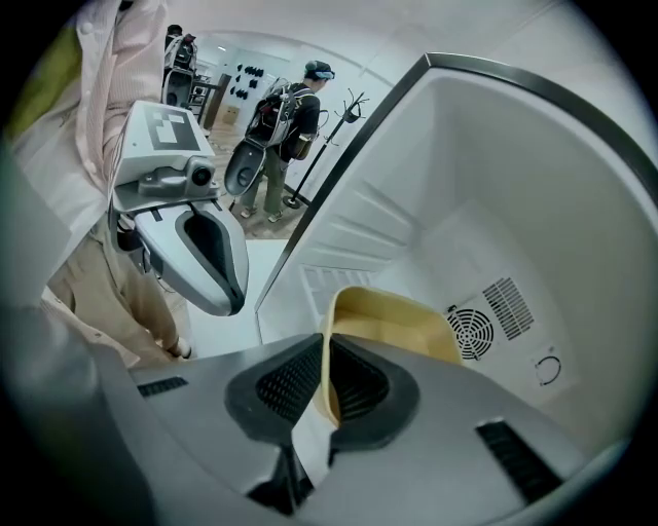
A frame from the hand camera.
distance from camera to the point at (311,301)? I'd estimate 17.2cm.
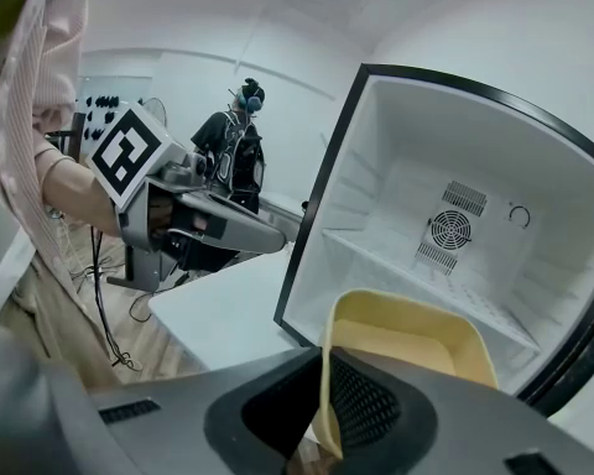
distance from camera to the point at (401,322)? I'd estimate 13.5cm.
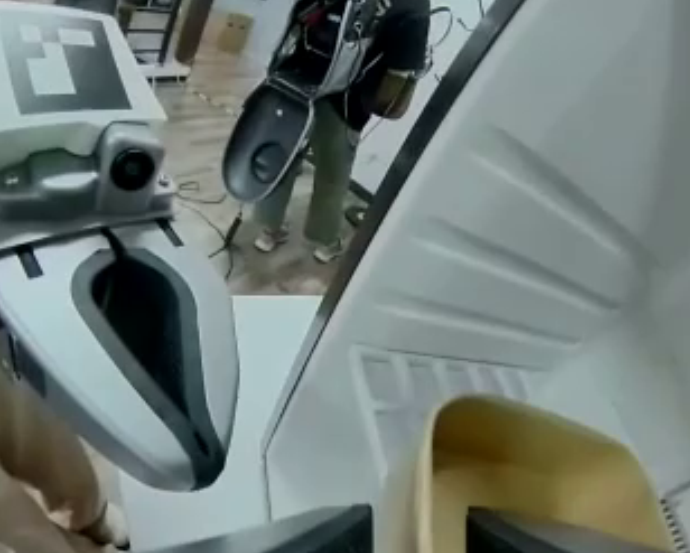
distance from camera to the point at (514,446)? I'd estimate 12.3cm.
